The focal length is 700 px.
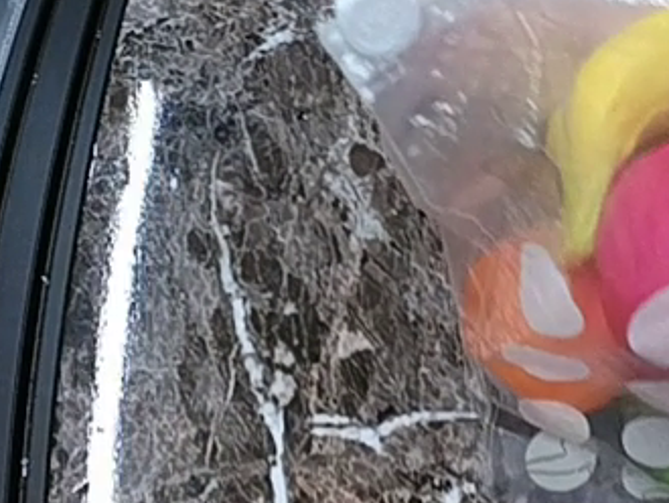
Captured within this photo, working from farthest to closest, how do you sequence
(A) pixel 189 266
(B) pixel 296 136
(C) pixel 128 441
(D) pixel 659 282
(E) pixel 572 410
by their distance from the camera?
1. (B) pixel 296 136
2. (A) pixel 189 266
3. (C) pixel 128 441
4. (E) pixel 572 410
5. (D) pixel 659 282

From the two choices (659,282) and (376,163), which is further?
(376,163)

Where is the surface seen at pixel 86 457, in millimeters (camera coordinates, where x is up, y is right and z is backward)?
(-88, -105, -273)

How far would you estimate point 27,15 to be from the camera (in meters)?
0.33

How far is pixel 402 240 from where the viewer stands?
307 millimetres

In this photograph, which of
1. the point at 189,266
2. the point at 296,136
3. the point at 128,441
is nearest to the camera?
the point at 128,441

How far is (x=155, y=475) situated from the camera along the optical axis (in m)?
0.27

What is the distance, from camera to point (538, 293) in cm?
17.8

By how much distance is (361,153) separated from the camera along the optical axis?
31.9 cm

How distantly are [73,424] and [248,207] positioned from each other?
4.84 inches

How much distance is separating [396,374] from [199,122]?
0.481 ft

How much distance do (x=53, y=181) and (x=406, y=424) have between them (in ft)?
0.64

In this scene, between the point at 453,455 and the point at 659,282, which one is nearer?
the point at 659,282

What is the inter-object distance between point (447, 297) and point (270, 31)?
0.16 meters

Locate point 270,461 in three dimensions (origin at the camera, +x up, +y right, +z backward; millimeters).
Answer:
(-86, -26, -277)

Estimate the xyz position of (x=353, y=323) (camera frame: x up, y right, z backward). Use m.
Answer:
(-0.031, 0.008, -0.296)

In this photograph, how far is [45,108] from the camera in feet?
1.05

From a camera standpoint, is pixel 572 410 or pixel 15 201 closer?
pixel 572 410

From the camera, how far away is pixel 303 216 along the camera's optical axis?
30.9 centimetres

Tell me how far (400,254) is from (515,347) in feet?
0.39

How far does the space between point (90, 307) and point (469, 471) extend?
0.579ft

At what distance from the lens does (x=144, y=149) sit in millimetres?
315

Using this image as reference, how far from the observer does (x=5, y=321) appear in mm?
287
